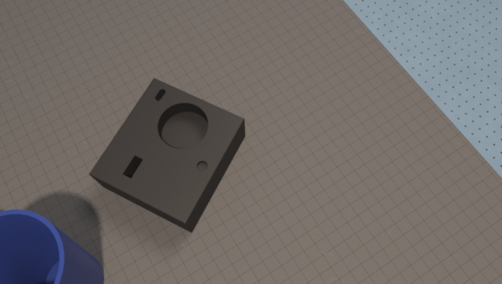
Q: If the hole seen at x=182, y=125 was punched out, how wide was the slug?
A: 0.04 meters
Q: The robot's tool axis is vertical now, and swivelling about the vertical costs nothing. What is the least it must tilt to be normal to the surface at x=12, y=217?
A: 84°
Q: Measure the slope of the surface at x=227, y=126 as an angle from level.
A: 0°
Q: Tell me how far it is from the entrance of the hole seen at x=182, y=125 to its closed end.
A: 0.02 meters
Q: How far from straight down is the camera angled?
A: 22°
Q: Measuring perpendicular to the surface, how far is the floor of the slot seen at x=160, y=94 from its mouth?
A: 0.01 meters
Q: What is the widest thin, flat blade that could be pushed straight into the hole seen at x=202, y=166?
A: 0.01 meters
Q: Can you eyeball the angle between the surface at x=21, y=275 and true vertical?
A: 6°
